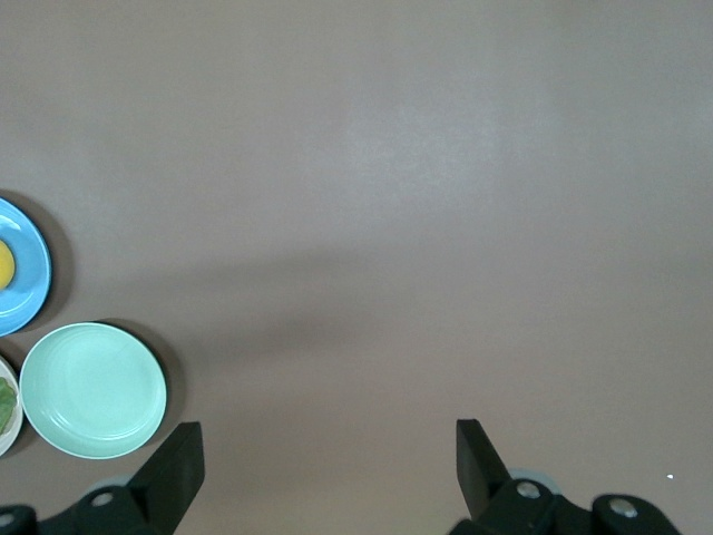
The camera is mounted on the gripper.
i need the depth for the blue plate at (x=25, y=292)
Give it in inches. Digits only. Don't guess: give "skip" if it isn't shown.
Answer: 22.5
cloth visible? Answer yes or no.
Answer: No.
